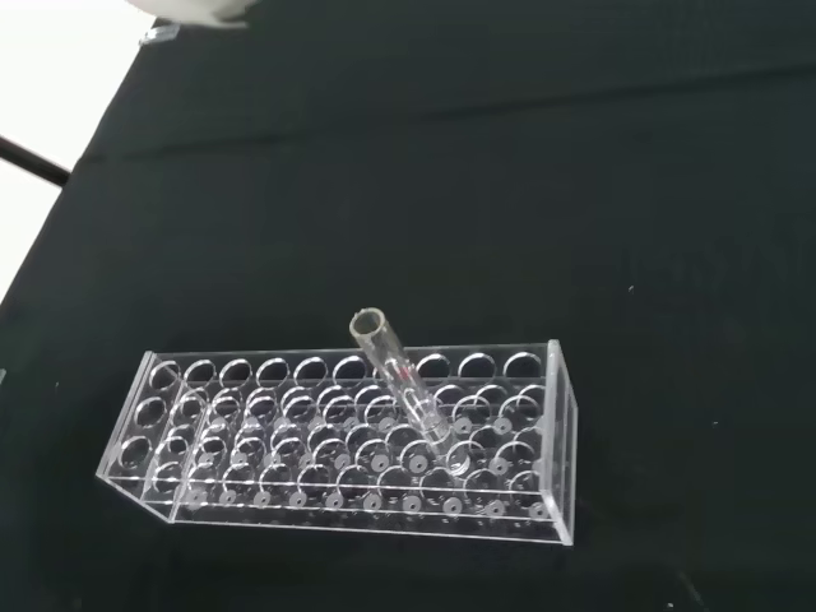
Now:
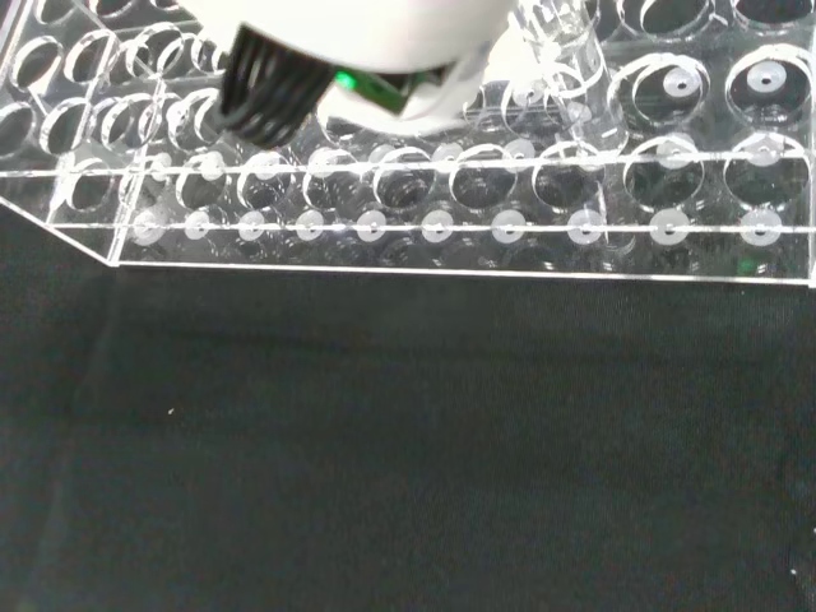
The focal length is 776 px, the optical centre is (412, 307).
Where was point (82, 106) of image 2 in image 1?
[170, 434]
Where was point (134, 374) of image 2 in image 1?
[182, 596]
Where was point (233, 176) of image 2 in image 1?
[250, 473]
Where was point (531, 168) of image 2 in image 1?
[420, 476]
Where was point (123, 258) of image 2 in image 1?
[177, 518]
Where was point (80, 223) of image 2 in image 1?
[158, 500]
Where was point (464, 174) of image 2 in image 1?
[386, 473]
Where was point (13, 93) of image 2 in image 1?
[132, 430]
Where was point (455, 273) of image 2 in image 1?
[380, 533]
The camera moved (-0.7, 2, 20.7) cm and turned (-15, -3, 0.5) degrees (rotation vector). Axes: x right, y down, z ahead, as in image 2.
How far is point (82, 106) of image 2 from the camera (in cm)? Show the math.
Match in image 1: (170, 434)
Lens distortion: small
Without the rotation = (170, 434) rotated by (15, 3, -0.5) degrees = (216, 231)
Parallax in x = 216 − 82 = 134 px
Pixels from centre = 216 − 412 = -196 px
Depth = (focal length × move right − pixels from centre × move ahead) / parallax = (776 × (-0.7) − (-196) × 20.7) / 134 = (-543.2 − (-4057.2)) / 134 = 3514 / 134 = 26.2 cm
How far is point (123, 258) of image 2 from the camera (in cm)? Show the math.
Match in image 1: (177, 518)
Lens distortion: small
Without the rotation = (177, 518) rotated by (15, 3, -0.5) degrees = (229, 310)
Parallax in x = 229 − 123 = 106 px
Pixels from centre = 229 − 412 = -183 px
Depth = (focal length × move right − pixels from centre × move ahead) / parallax = (776 × (-0.7) − (-183) × 20.7) / 106 = (-543.2 − (-3788.1)) / 106 = 3244.9 / 106 = 30.6 cm
